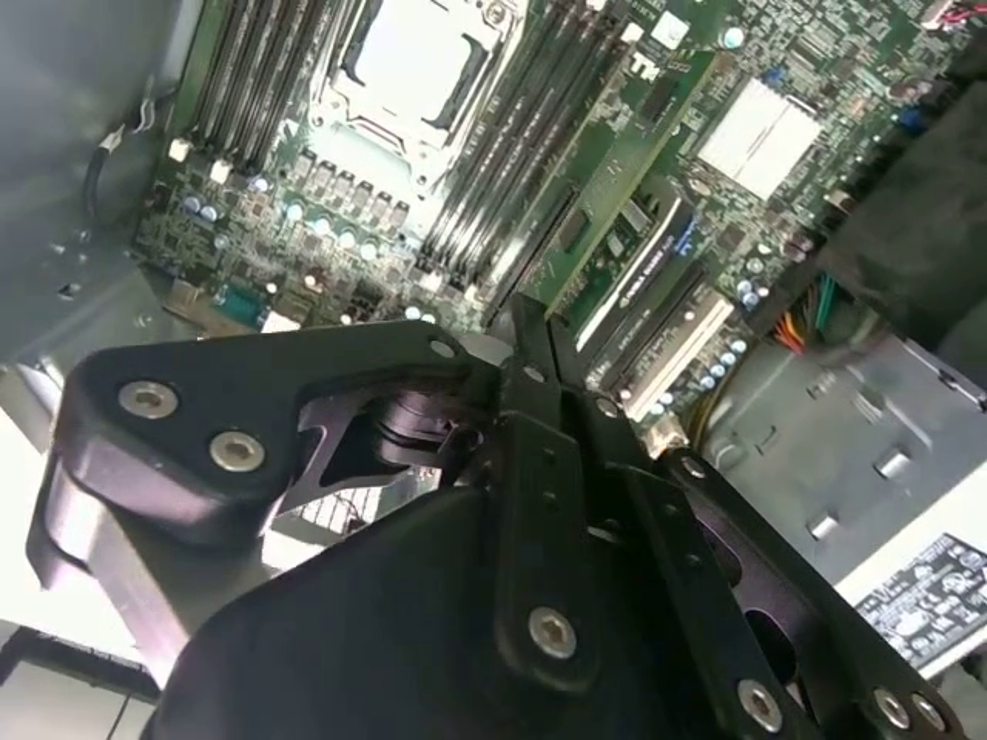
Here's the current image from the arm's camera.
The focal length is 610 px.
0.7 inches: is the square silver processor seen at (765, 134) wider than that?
yes
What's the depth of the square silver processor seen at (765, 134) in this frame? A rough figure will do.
It's roughly 11 inches from the lens.
